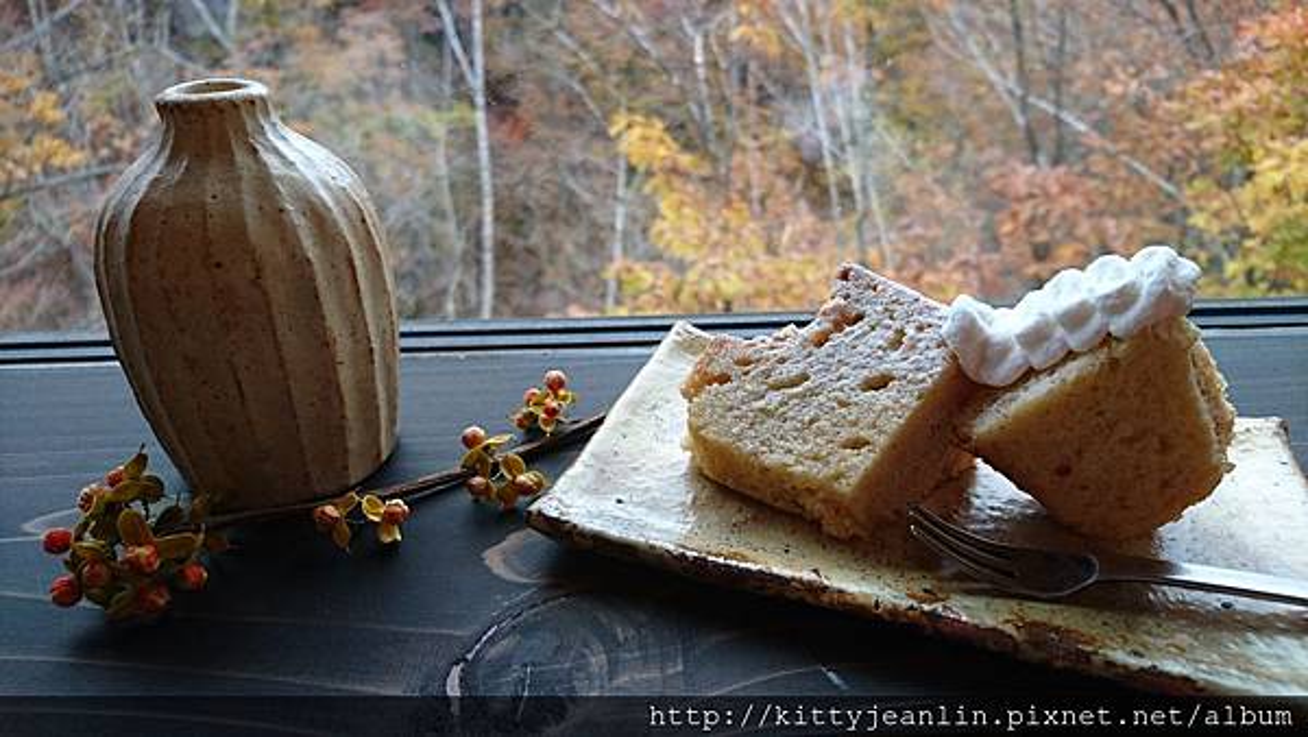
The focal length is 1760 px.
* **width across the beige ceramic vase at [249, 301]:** 8.1 centimetres
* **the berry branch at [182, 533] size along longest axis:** 16.3 centimetres
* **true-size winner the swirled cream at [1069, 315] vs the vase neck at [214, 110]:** The swirled cream
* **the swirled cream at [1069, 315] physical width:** 2.3 centimetres
